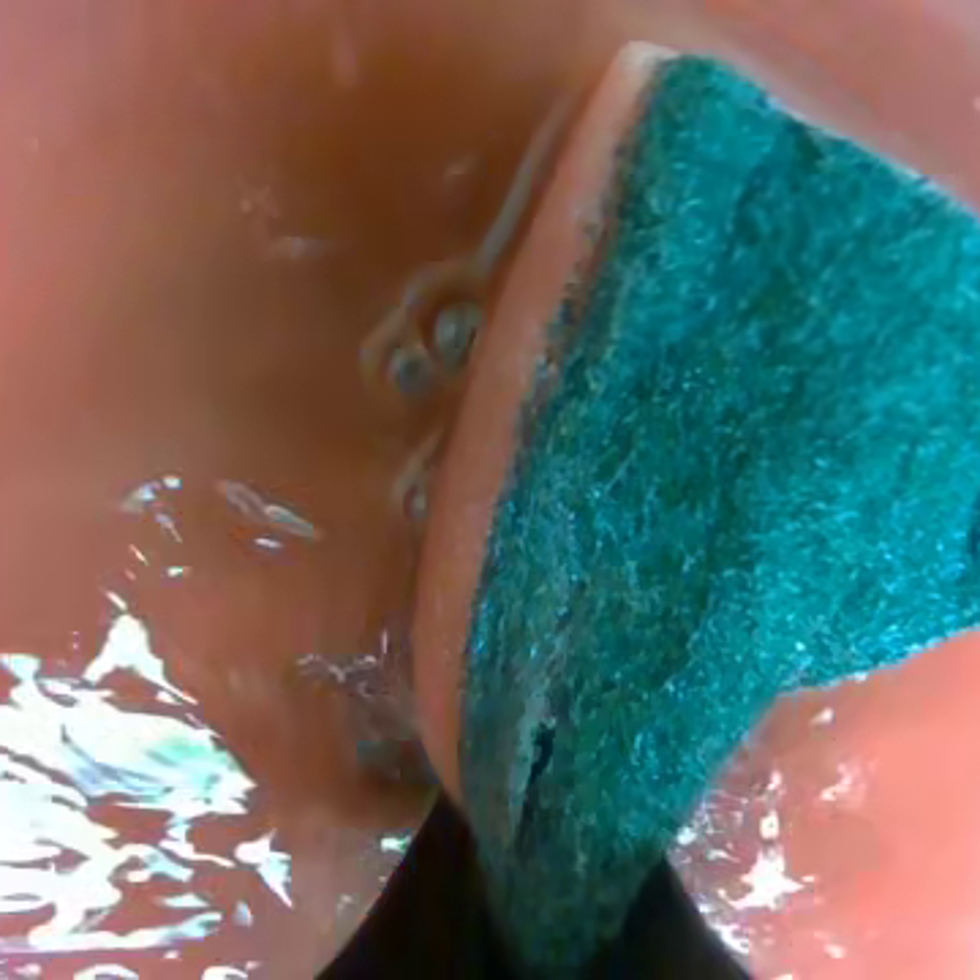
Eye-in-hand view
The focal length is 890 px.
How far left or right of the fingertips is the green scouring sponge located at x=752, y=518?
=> 17mm right
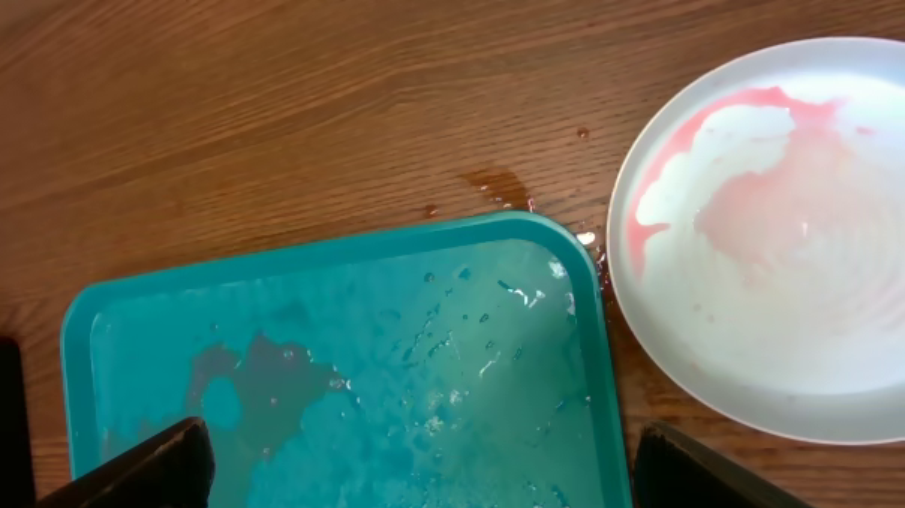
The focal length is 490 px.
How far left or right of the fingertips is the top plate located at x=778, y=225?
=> 181mm right
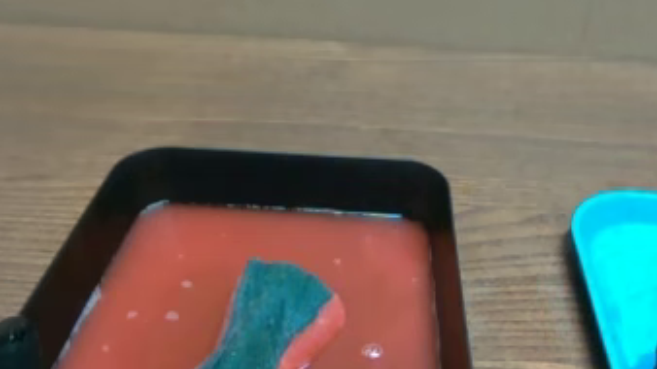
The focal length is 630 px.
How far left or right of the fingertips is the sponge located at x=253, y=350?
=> 40mm left
